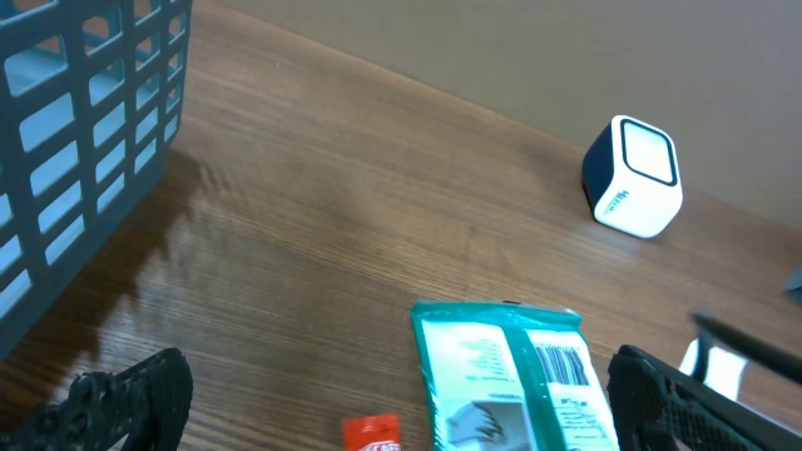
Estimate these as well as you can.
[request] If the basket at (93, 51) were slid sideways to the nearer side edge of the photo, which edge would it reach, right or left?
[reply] left
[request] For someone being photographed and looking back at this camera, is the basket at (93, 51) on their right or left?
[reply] right
